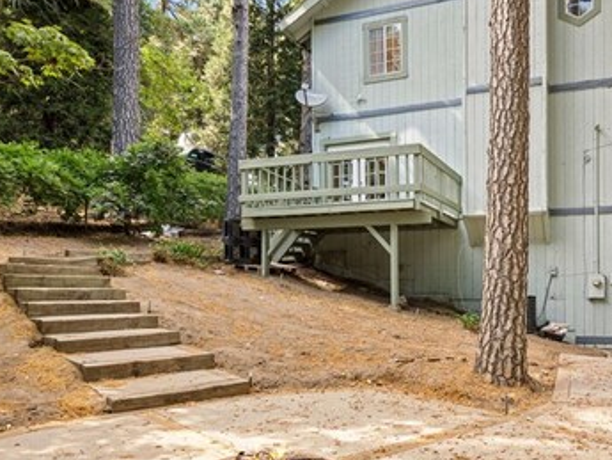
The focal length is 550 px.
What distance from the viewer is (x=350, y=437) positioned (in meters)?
4.29

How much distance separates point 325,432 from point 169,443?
1.19 meters

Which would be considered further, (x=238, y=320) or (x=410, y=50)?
(x=410, y=50)

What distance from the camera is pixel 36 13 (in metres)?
17.5

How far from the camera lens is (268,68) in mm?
18952

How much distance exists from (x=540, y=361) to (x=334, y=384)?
3.23 meters

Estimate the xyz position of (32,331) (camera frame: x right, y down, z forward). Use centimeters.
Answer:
(-302, 116, 673)

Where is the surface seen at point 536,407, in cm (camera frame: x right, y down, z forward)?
(237, 182, 521)

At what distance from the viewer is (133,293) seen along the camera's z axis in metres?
8.31

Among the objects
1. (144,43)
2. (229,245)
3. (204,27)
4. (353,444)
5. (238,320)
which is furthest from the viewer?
(204,27)

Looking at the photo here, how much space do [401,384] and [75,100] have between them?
15.1 m

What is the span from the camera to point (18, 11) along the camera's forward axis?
673 inches

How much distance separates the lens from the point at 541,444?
13.3ft

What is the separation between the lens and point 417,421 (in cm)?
474

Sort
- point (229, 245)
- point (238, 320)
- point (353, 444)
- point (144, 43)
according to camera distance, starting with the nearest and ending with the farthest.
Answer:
point (353, 444), point (238, 320), point (229, 245), point (144, 43)

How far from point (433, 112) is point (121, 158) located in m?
6.86

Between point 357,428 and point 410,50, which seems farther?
point 410,50

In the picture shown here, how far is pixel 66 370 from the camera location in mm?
5868

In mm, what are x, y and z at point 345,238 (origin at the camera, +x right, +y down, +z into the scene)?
(1020, 232, 13578)

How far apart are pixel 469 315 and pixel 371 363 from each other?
180 inches

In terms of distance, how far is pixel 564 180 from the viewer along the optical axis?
11.1 metres

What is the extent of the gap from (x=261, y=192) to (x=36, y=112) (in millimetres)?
9506
